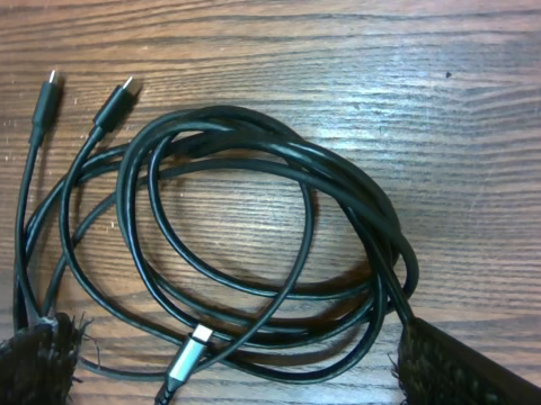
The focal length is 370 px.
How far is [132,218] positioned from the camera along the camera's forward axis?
16.5 cm

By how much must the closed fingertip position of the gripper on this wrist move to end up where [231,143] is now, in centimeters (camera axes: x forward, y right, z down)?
(4.7, -0.8, -5.7)

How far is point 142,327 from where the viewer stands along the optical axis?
18.1 cm

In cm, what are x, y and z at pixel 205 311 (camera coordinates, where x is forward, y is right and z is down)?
(17.4, -3.1, 5.2)

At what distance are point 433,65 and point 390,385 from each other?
0.137 metres

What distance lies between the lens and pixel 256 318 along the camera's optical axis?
17.2 cm

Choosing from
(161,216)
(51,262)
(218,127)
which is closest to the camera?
(218,127)

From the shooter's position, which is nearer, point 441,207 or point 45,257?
point 441,207

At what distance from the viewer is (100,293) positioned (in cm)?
18.8

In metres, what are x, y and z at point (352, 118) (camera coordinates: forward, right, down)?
(0.161, 0.035, -0.036)

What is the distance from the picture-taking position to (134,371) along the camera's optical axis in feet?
0.610

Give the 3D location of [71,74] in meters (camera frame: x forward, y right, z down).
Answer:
(0.187, -0.107, -0.069)

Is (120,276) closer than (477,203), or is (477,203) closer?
(477,203)

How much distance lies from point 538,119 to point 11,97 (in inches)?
10.08

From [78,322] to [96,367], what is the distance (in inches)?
1.02

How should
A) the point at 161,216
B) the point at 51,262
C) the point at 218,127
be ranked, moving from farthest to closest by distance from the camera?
the point at 51,262, the point at 161,216, the point at 218,127

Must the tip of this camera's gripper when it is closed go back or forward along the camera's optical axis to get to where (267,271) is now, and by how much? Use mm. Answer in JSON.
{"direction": "forward", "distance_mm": 76}

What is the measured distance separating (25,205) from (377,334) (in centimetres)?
18.9

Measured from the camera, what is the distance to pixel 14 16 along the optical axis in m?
0.193

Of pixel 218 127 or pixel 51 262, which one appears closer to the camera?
pixel 218 127

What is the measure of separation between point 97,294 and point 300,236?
10.9cm

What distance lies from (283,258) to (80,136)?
0.125m

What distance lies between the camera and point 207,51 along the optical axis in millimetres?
172

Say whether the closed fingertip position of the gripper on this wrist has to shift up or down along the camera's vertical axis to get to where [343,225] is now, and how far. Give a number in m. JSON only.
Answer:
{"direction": "up", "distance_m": 0.024}

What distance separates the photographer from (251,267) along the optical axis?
172 mm

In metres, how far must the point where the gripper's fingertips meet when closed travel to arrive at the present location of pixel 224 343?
0.089

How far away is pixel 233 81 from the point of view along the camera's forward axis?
0.170m
